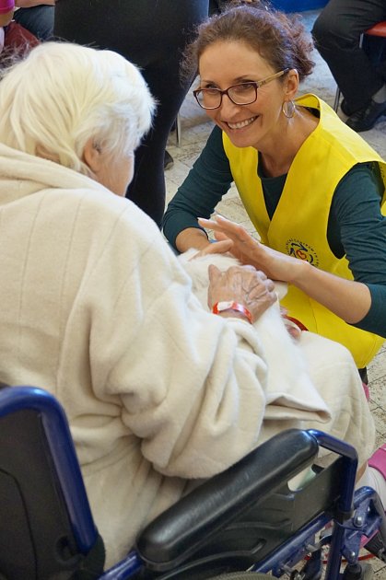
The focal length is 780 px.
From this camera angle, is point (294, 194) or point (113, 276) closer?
point (113, 276)

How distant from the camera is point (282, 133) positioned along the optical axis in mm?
1863

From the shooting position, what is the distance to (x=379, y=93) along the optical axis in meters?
4.16

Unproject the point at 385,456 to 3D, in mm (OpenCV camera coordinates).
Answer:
(472, 407, 1900)

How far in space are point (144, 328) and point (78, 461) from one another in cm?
20

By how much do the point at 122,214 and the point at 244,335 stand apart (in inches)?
12.2

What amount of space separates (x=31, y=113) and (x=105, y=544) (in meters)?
0.65

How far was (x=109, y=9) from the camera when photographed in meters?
2.15

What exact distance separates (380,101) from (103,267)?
11.4ft

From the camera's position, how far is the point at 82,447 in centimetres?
115

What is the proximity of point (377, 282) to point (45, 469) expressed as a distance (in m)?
0.99

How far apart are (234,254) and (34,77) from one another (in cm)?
74

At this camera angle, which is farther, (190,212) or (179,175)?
(179,175)

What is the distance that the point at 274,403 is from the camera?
1349mm

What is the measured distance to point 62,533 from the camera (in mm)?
1082

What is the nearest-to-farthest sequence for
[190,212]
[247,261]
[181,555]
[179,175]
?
[181,555], [247,261], [190,212], [179,175]

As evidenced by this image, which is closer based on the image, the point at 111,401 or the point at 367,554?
the point at 111,401

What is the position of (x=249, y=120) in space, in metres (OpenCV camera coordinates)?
(0.13, -0.40, 1.82)

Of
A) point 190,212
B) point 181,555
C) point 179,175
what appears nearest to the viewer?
point 181,555

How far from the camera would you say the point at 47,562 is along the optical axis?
112 centimetres

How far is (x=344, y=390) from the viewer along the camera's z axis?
1501mm

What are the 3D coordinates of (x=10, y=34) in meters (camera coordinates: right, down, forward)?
(-0.78, -1.09, 3.32)

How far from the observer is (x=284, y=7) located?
5680 millimetres
